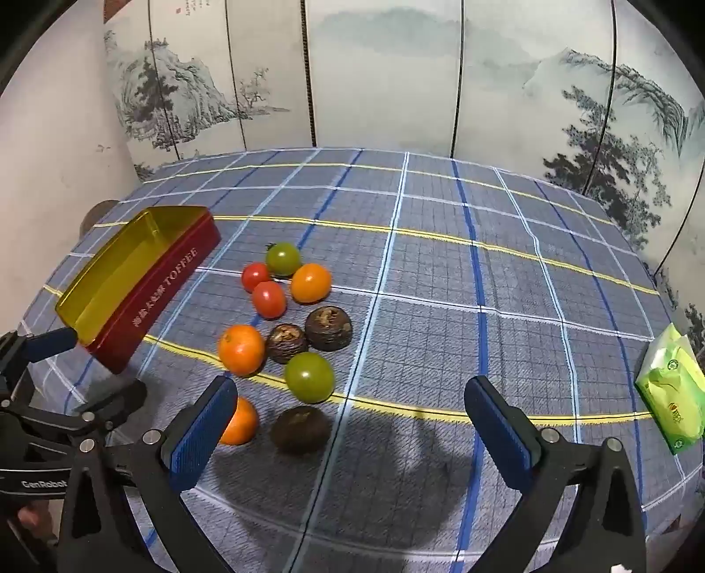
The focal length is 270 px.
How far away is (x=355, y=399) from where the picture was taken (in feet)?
0.635

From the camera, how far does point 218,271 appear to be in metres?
0.295

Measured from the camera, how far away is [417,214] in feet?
1.174

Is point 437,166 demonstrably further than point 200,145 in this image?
No

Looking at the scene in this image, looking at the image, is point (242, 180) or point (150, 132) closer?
point (242, 180)

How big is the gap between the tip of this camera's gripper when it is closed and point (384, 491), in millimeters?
96

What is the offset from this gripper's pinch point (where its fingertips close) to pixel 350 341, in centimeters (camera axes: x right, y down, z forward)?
(-0.1, -0.1, 9.9)

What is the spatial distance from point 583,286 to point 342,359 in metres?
0.325

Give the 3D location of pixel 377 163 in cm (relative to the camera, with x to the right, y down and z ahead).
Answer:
(5.4, -27.2, 49.4)

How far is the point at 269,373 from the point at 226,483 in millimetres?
98

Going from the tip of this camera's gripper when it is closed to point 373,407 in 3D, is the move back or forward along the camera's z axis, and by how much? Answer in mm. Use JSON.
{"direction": "forward", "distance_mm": 60}

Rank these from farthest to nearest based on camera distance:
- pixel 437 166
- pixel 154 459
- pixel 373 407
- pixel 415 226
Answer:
pixel 437 166
pixel 415 226
pixel 373 407
pixel 154 459

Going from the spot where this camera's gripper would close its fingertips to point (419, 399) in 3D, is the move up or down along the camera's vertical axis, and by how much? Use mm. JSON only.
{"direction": "down", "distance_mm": 40}

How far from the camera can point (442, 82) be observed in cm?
60.9

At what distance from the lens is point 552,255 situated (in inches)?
11.77

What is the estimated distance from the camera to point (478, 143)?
714 millimetres

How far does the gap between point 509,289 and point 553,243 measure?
16.4 centimetres

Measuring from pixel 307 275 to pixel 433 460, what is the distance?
0.604 feet

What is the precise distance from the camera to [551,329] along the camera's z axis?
223 mm

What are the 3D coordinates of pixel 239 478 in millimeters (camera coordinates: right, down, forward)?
(-79, 128, 151)

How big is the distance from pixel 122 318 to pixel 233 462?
0.177 m

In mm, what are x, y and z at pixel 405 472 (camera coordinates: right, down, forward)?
(38, 118, 155)

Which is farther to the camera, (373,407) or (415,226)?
(415,226)

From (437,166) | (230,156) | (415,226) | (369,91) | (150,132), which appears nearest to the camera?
(415,226)

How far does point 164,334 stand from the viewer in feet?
0.772

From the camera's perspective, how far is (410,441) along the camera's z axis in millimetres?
170

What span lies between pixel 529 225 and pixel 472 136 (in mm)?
569
